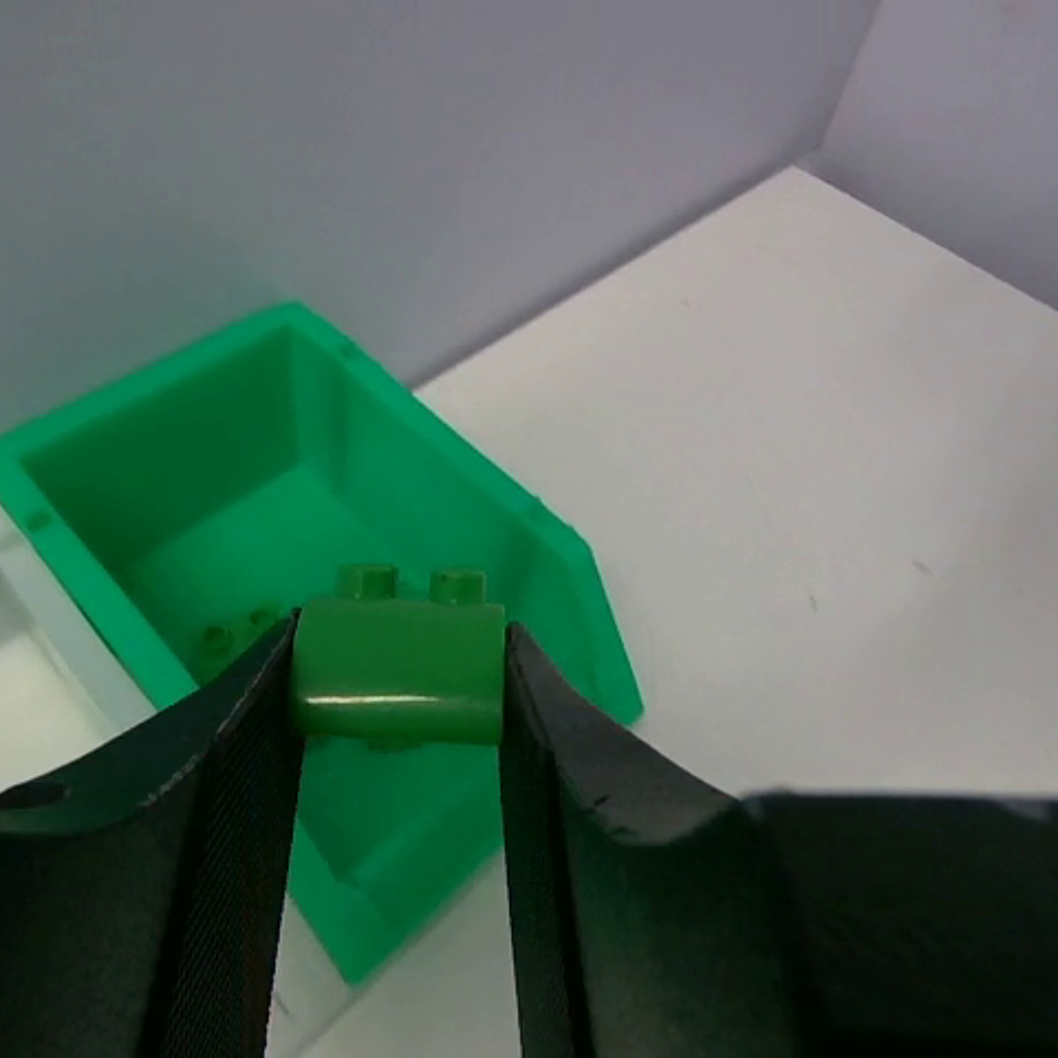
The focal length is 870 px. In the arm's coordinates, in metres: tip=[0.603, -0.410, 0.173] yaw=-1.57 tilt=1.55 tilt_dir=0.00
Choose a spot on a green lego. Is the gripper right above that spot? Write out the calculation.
Green lego: pixel (397, 682)
Spot straight below the gripper: (401, 636)
Gap right in the picture ≈ 0.000 m
Gap up in the picture ≈ -0.017 m
Picture right, in the arm's axes = (cos(yaw), sin(yaw)) = (cos(-1.57), sin(-1.57)) = (0.001, -1.000)
Picture up, in the arm's axes = (-sin(yaw), cos(yaw)) = (1.000, 0.001)
Move = gap right * picture right + gap up * picture up = 0.000 * (0.001, -1.000) + (-0.017) * (1.000, 0.001) = (-0.017, 0.000) m
New position = tip + move = (0.603, -0.410) + (-0.017, 0.000) = (0.586, -0.410) m
Distance to move = sqrt((-0.017)^2 + 0.000^2) = 0.017 m
Lined up (within 0.02 m)? 0.017 < 0.02, so yes
